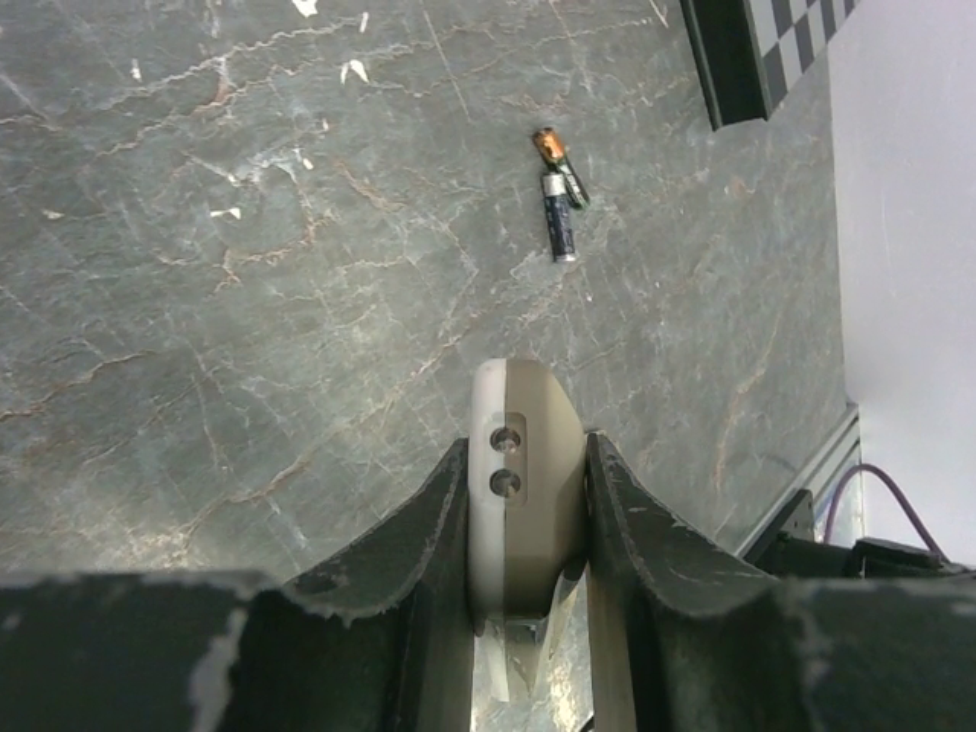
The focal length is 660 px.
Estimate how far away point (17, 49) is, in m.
0.158
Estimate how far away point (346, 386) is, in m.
0.232
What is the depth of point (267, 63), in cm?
20.6
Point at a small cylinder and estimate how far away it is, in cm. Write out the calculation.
Position in the image: (555, 182)
Opposite edges: (552, 172), (565, 261)
Span in pixels = sqrt((565 - 552)**2 + (261 - 172)**2) = 90 px
Actual span ~ 4.2 cm
Depth = focal length * actual span / span in pixels = 660 * 4.2 / 90 = 30.8 cm
